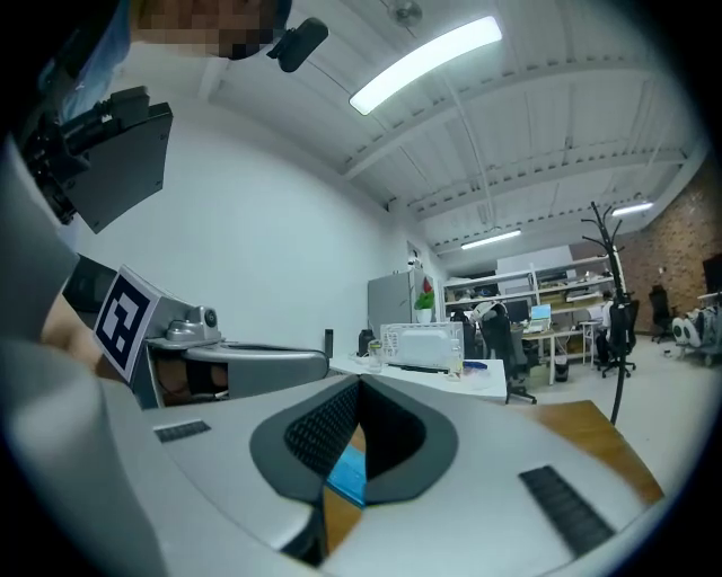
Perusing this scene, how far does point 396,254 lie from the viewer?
2.22m

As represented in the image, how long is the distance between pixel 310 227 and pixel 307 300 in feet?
2.06

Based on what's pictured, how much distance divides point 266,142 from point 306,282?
1315 mm

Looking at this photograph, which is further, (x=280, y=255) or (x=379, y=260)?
(x=379, y=260)

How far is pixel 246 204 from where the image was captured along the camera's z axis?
3.265 ft

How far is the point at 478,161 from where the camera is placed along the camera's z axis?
1.43m

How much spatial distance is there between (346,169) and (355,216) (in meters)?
0.59

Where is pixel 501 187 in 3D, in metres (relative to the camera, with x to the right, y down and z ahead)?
(1.981, -1.380, 1.755)

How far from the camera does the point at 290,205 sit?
49.56 inches

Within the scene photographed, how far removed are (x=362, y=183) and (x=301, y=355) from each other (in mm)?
2434

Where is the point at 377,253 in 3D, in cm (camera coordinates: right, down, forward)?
(21.5, -40.5, 203.3)

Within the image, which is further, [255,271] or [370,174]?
[370,174]

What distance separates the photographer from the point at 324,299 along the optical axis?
138.9 centimetres

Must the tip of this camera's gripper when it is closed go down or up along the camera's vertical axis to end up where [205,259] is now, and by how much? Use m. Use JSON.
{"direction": "up", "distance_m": 0.209}

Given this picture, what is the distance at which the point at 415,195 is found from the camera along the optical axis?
7.573ft

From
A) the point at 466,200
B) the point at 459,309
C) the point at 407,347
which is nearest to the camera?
the point at 407,347

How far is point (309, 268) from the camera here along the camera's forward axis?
132.3cm

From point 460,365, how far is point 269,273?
122.4 cm

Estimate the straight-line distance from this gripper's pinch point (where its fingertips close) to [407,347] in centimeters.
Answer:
88.6

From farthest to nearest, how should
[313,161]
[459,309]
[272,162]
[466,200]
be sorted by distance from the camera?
[459,309] > [466,200] > [313,161] > [272,162]

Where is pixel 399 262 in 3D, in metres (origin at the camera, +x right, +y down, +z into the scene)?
(0.527, -0.317, 2.173)

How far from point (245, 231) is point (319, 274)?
65.2 centimetres

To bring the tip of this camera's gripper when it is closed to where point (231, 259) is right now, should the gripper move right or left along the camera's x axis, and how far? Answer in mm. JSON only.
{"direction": "left", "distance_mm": 793}

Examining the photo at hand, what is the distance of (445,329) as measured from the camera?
0.79 metres

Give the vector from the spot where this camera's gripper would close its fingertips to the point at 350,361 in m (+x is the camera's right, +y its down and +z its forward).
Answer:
(-0.060, 0.483, 1.042)

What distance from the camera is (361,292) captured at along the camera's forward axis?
172.9 cm
